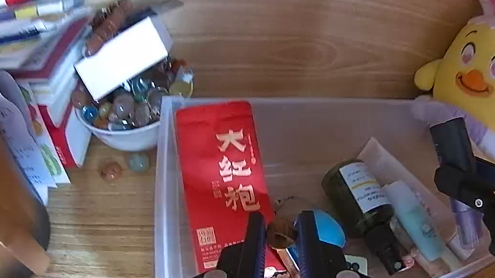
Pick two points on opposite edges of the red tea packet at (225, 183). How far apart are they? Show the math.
Real size ≈ 5.4 cm
Edges: (184, 191), (263, 176)
Size in pixels = sqrt((263 - 184)^2 + (191 - 176)^2) = 80 px
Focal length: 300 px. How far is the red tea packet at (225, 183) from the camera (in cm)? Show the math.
Distance from the camera = focal length * real size / size in pixels = 300 * 5.4 / 80 = 20.2 cm
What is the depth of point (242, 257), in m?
0.09
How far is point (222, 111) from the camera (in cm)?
20.2
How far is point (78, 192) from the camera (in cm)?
21.1
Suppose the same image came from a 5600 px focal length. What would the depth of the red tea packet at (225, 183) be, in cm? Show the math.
Distance from the camera = focal length * real size / size in pixels = 5600 * 5.4 / 80 = 378.0 cm
